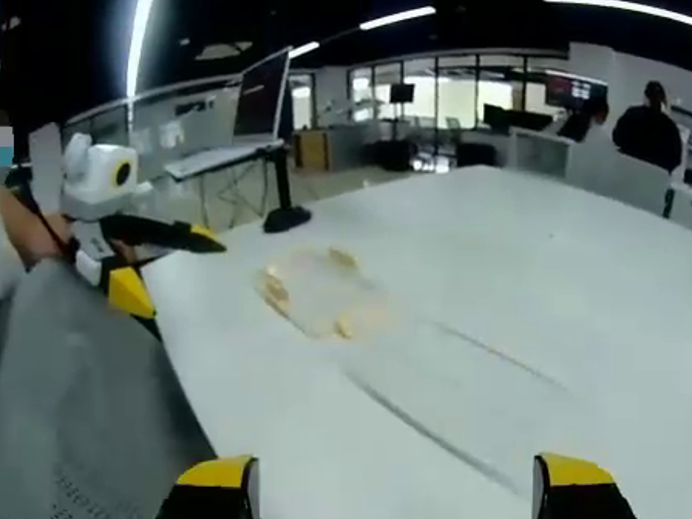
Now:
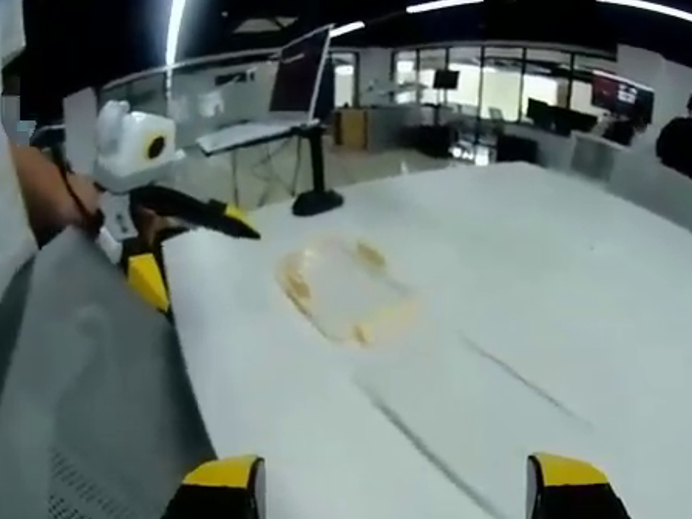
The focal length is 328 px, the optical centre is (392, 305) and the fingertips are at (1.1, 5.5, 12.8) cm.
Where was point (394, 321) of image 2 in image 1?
[372, 316]
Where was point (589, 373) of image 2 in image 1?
[565, 346]
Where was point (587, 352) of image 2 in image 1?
[561, 329]
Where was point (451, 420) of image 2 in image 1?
[439, 398]
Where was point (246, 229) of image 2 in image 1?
[214, 244]
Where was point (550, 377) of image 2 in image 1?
[528, 353]
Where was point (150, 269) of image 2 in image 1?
[132, 280]
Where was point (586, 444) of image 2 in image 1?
[574, 410]
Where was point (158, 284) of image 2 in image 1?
[140, 293]
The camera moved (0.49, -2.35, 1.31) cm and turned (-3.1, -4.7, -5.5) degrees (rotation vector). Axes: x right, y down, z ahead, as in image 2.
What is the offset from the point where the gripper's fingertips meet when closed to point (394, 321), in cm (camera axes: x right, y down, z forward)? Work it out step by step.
Match in image 1: (372, 316)
Lens distortion: small
Corrected for the turn = (372, 316) rotated by (3.1, 4.7, 5.5) degrees = (399, 298)
Disparity in y = 298 - 321 = -23 px
Pixels from centre = 298 - 305 = -7 px
Depth = (focal length * move down - pixels from centre * move ahead) / disparity = (328 * (-2.35) - (-7) * 1.31) / (-23) = (-770.8 - (-9.17)) / (-23) = -761.63 / (-23) = 33.1 cm
Right of the camera = (x - centre x) * depth / focal length = (394 - 392) * 33.1 / 328 = 0.2 cm
Down from the camera = (y - centre y) * depth / focal length = (321 - 305) * 33.1 / 328 = 1.6 cm
Offset = (right, down, depth) - fingertips = (0.2, 1.6, 33.1) - (1.1, 5.5, 12.8) = (-0.9, -3.9, 20.3) cm
Between the fingers? no
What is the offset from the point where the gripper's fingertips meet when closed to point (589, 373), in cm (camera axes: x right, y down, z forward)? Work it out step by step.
Match in image 1: (565, 346)
Lens distortion: too large to triangulate
Estimated depth ~ 26.5 cm
Right of the camera ~ 18.6 cm
Down from the camera ~ 6.4 cm
Offset = (right, down, depth) - fingertips = (18.6, 6.4, 26.5) - (1.1, 5.5, 12.8) = (17.5, 0.9, 13.7) cm
Between the fingers? no
